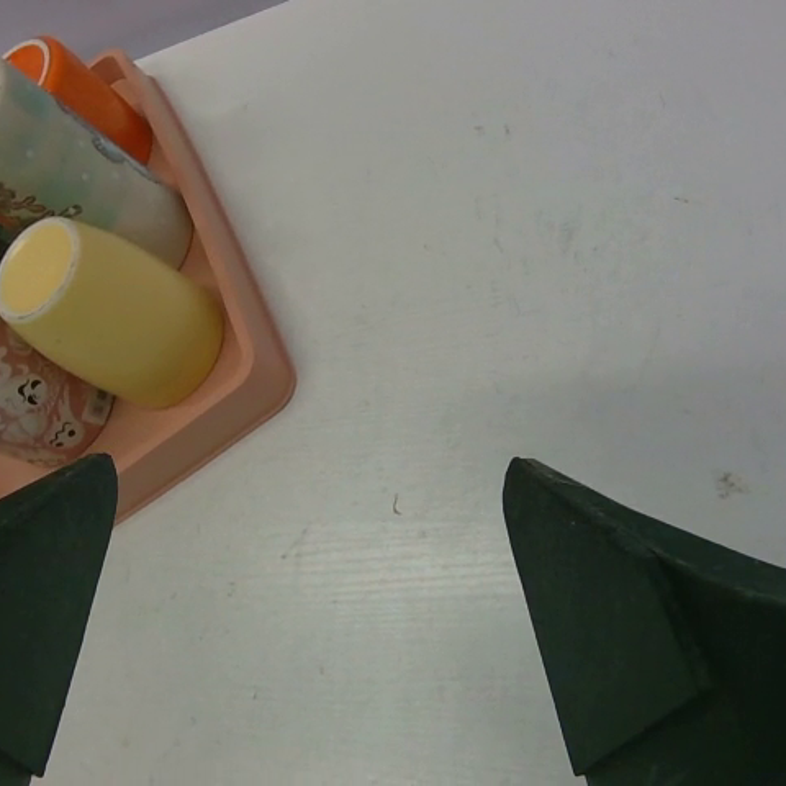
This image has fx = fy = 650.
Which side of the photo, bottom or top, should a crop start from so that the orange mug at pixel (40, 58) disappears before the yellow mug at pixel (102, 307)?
Top

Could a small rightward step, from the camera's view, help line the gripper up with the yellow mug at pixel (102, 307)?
No

